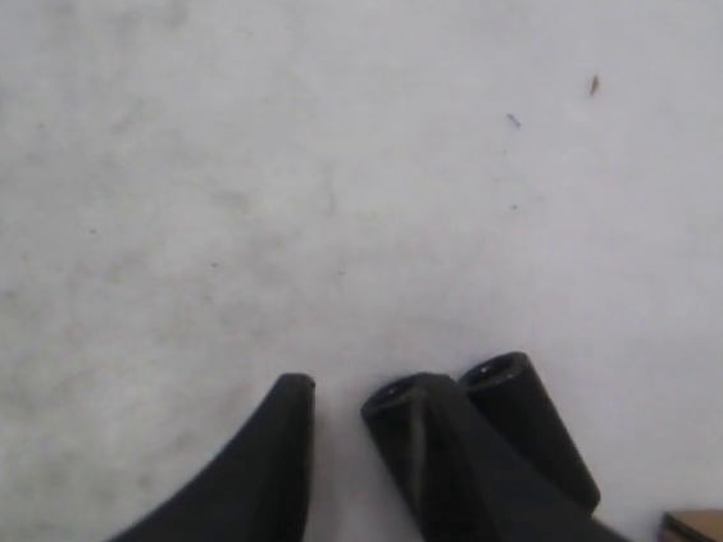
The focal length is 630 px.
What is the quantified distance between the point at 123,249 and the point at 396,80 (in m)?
0.071

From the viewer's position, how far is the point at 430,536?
0.353ft

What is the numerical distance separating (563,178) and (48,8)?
0.395 ft

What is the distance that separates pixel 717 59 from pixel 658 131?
24 mm

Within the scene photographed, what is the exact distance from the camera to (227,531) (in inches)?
2.72

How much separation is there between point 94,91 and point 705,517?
16.4 cm

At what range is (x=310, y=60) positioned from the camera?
14.0 cm

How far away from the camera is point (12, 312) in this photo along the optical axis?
0.133 metres

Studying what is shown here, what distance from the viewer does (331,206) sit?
141 millimetres

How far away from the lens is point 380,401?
133 mm

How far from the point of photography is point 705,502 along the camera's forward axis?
0.493ft

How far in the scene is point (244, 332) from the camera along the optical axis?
0.139 m

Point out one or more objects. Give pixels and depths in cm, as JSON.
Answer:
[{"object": "box", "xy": [721, 537], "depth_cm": 13.0}, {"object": "black sleeve", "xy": [532, 426], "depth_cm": 12.7}]

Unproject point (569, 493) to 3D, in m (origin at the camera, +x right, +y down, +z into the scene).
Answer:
(0.042, 0.044, 0.128)

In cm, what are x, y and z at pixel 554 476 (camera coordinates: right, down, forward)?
(3.9, 4.1, 12.7)
